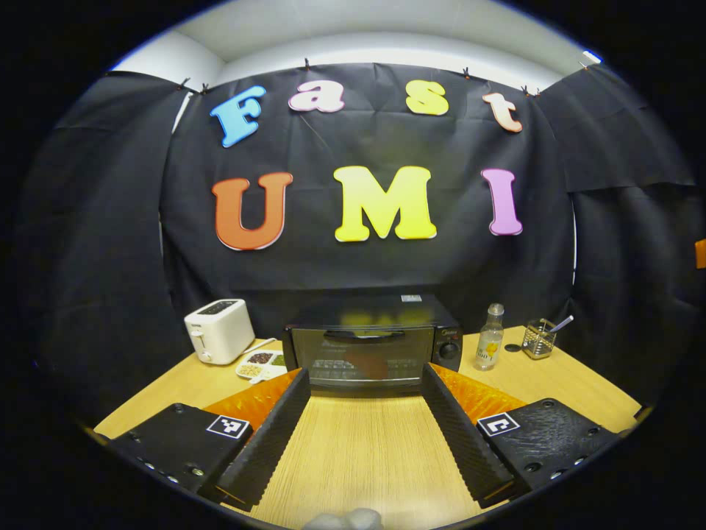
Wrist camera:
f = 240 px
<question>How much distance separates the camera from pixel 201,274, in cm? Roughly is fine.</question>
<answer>70 cm</answer>
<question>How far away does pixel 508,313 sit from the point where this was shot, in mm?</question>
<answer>730 mm</answer>
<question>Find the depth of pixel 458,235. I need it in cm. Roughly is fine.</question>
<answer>72 cm</answer>
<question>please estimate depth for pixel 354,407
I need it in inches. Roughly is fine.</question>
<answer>15 in</answer>
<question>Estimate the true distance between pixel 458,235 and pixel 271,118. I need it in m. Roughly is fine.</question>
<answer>0.86 m</answer>
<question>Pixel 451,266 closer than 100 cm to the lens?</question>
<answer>yep</answer>
